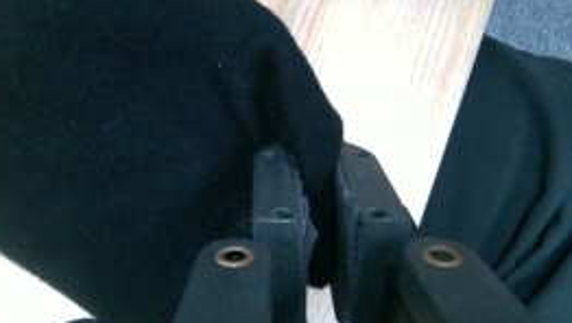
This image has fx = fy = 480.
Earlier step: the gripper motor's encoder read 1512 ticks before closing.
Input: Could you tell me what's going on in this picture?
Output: A dark gripper with two jaws is pinching a fold of black fabric over a pale, wood-grained surface. More dark cloth is visible on the right, and there is a patch of blue-grey textured material in the top right corner.
Input: Depth ordering question: the point at 492,258 in front of the point near 84,132 relative to the camera? Answer in JSON.
Output: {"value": false}
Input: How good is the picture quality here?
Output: It's a little soft and grainy, with the pale surface overexposed in places and the black fabric losing detail.
Input: Could you work out the distance between the point at 239,112 and the point near 84,132? Answer in cm. Answer in JSON.
Output: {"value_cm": 2.9}
Input: Along the viewing direction, how far away is the point at 387,225? Answer in cm. Answer in JSON.
Output: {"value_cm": 7.5}
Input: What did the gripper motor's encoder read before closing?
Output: 1512 ticks
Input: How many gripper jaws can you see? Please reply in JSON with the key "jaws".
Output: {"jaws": 2}
